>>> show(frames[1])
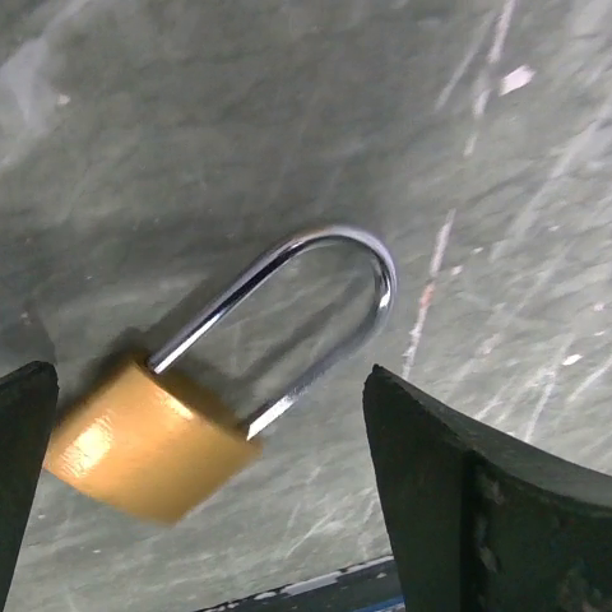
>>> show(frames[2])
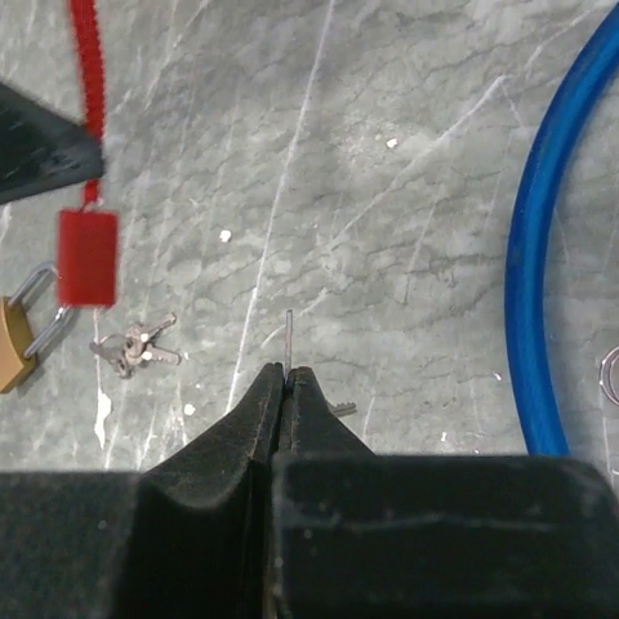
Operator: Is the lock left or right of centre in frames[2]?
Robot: left
